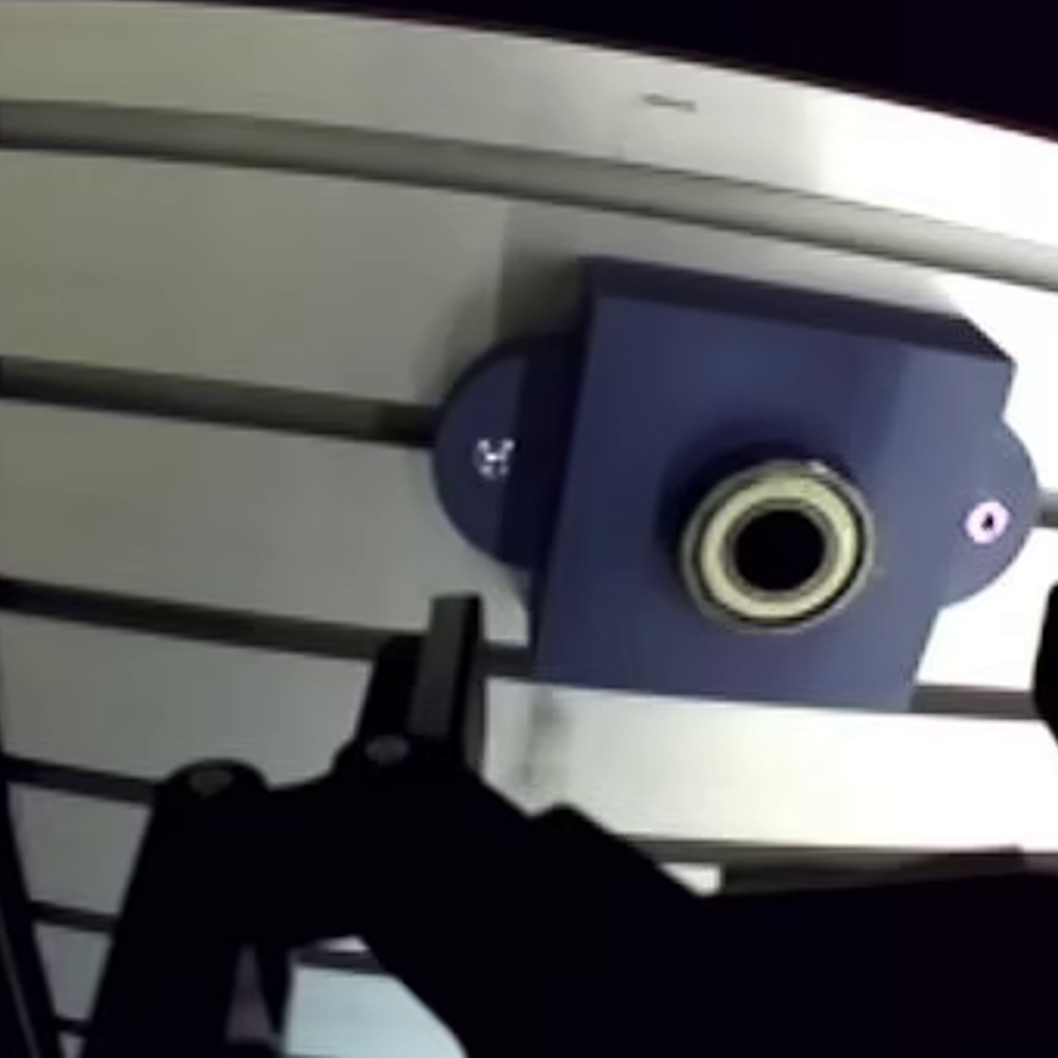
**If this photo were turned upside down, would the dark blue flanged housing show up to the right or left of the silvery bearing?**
right

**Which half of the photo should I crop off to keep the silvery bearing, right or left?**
left

